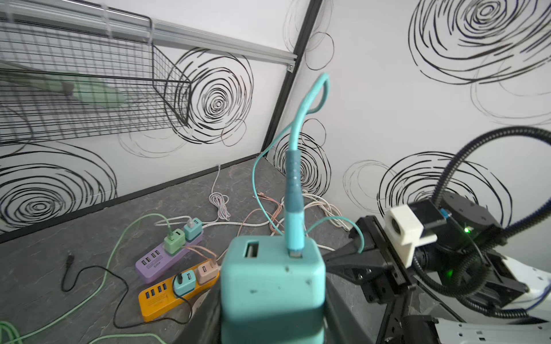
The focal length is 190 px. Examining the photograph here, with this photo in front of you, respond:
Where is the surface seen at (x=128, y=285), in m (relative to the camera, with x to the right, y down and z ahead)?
(-0.313, 0.224, 0.416)

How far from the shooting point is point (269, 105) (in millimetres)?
837

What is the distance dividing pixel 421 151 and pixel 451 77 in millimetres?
192

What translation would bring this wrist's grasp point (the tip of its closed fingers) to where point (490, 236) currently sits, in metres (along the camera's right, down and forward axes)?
(0.270, 0.021, 0.144)

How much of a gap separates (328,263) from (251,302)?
8.29 inches

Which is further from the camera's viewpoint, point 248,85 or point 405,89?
point 248,85

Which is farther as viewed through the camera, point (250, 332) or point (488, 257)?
point (488, 257)

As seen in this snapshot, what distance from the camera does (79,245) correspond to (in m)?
0.438

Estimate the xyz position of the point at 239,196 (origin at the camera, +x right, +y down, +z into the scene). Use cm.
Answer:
(-12.4, 7.5, 70.4)

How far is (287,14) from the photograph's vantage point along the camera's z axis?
62.5cm

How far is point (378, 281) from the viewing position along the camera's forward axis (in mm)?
265

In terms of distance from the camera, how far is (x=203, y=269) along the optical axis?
16.47 inches

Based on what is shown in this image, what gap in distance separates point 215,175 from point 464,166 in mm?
787

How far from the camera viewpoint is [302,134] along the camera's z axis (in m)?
0.850

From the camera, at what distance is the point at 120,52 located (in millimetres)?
379

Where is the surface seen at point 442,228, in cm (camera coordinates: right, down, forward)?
(17.8, 5.3, 20.2)

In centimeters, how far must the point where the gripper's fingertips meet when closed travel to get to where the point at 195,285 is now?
41.2

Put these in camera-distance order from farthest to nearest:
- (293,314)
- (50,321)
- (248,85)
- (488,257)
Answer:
(248,85)
(50,321)
(488,257)
(293,314)

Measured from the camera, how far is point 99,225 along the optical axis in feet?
1.582

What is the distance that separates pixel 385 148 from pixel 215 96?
0.589m

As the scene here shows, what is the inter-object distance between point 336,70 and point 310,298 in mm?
759

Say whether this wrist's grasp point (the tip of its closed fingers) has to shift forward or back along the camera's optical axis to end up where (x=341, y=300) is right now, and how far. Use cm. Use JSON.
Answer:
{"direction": "back", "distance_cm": 2.0}

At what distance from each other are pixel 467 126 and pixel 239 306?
27.72 inches

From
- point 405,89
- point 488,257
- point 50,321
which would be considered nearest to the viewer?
point 488,257

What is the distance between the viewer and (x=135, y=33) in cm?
36.8

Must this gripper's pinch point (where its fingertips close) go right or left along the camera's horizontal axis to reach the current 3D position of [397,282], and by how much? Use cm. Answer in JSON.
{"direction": "right", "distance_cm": 15.6}
